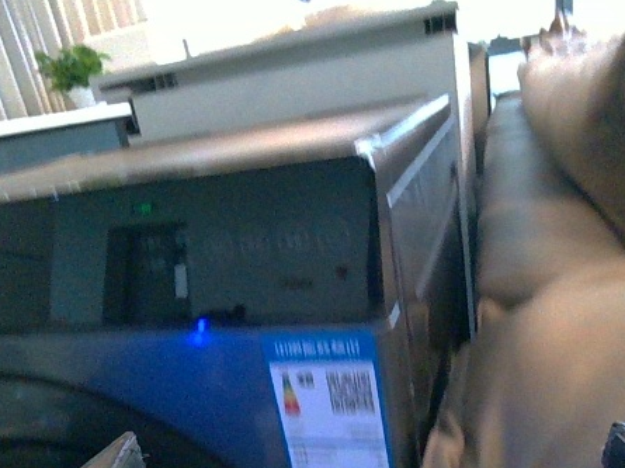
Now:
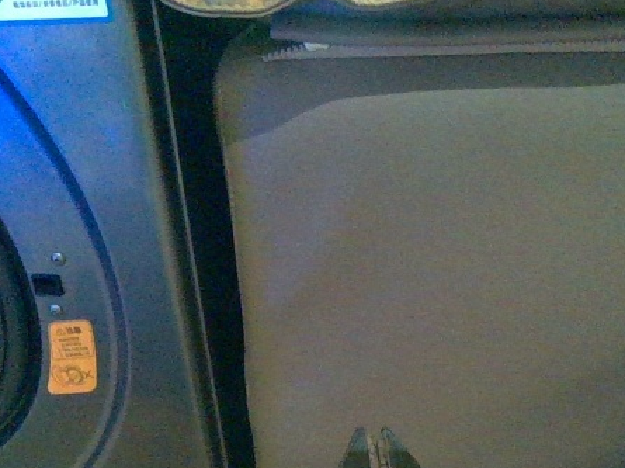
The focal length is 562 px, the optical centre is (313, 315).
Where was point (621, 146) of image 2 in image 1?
out of view
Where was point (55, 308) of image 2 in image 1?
out of view
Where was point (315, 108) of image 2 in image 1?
out of view
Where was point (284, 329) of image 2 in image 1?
out of view
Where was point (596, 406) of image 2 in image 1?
out of view
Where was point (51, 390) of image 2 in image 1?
out of view
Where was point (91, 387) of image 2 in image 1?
out of view
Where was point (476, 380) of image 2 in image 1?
out of view
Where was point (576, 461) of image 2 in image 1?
out of view
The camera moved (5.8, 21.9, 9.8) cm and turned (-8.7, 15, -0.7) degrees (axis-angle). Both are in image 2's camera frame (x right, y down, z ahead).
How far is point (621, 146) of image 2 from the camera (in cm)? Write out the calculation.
In image 1: out of view, so can't triangulate
Depth by eye ~ 30.9 cm
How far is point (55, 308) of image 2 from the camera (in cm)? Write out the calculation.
In image 1: out of view, so can't triangulate
Depth by eye ~ 37.3 cm
